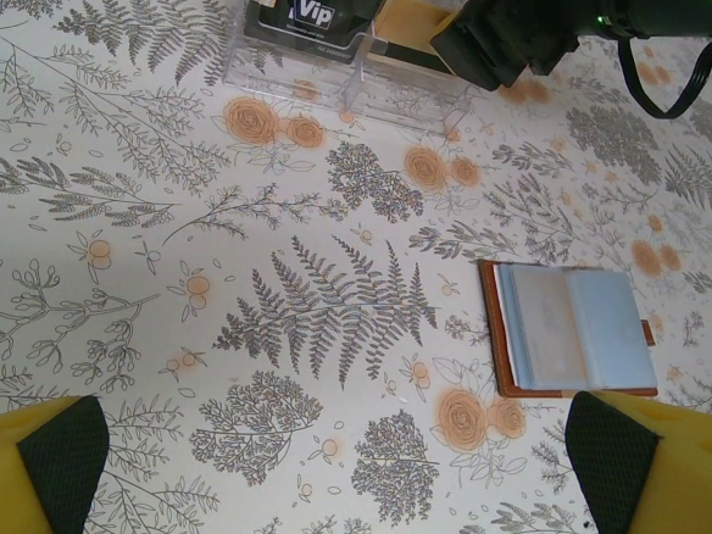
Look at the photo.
The remaining forward travel before the fingers are even with the small bifold card holder at column 566, row 331 is 0.232 m.
Reaching the dark grey plastic card at column 304, row 11 means the fingers travel 0.018 m left, 0.073 m up and 0.299 m forward.
To line the gripper up with the small bifold card holder at column 566, row 331, it needs to move 0.185 m right.
